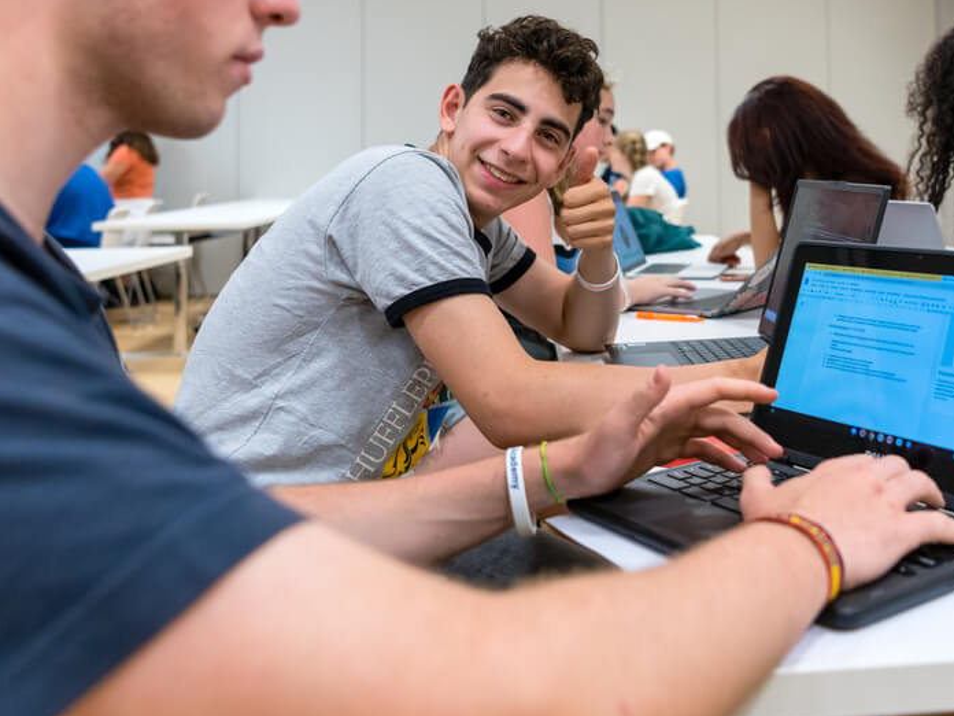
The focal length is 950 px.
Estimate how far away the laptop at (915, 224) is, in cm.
188.4
